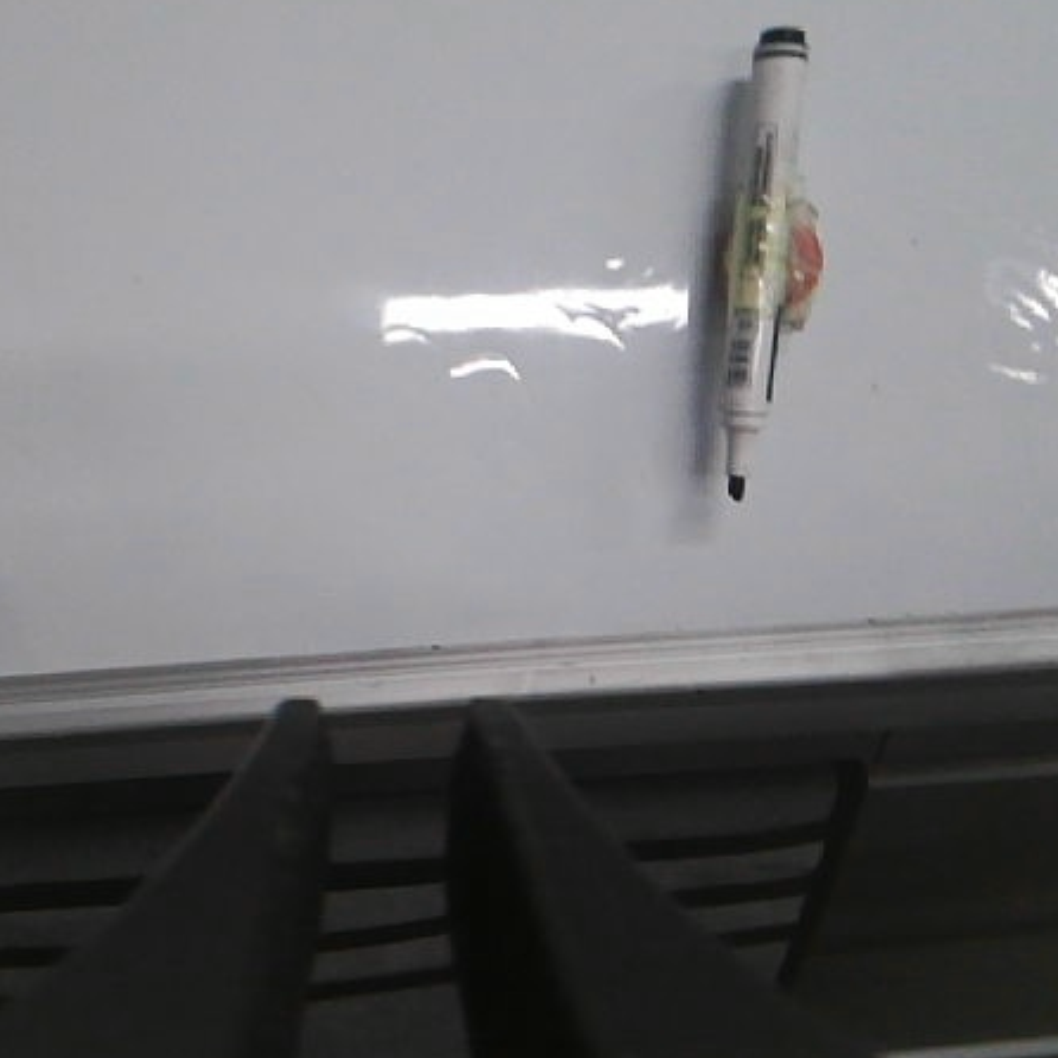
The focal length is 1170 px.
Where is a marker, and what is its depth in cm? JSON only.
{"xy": [760, 231], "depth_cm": 33.0}
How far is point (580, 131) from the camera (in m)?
0.350
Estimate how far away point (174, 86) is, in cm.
34.3
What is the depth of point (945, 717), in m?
0.416
